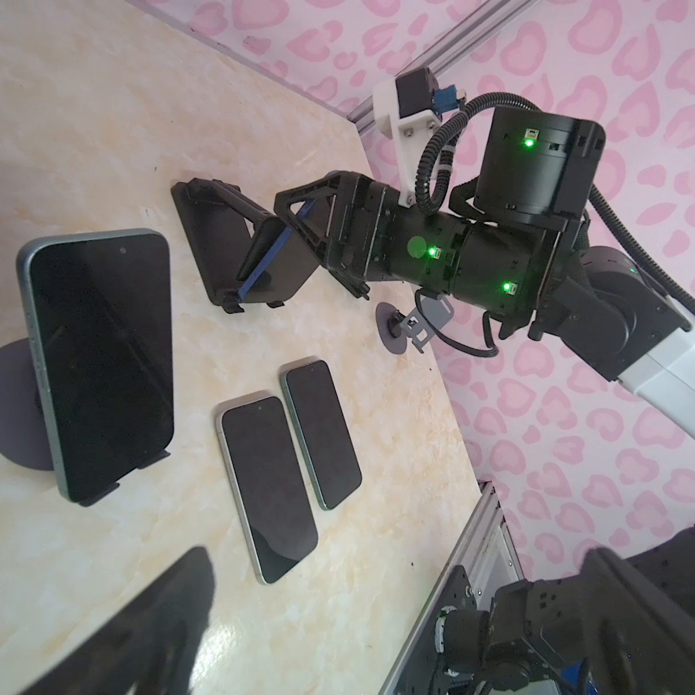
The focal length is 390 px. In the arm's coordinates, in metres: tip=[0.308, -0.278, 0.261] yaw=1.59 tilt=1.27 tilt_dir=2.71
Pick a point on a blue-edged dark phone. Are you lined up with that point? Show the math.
Blue-edged dark phone: pixel (273, 251)
Spot straight below the gripper: (23, 600)
Offset right in the image ≈ 0.050 m
Offset up in the image ≈ 0.242 m
Image right, in the arm's axes = (cos(yaw), sin(yaw)) = (cos(1.59), sin(1.59)) = (-0.019, 1.000)
Image up, in the arm's axes = (-sin(yaw), cos(yaw)) = (-1.000, -0.019)
Move = offset right × image right + offset up × image up = 0.050 × (-0.019, 1.000) + 0.242 × (-1.000, -0.019) = (-0.243, 0.045) m
Goal = tip + move = (0.308, -0.278) + (-0.243, 0.045) = (0.065, -0.233) m
Length of the move = √((-0.243)² + 0.045²) = 0.247 m
Lined up (within 0.02 m)? 0.247 ≥ 0.02, so no
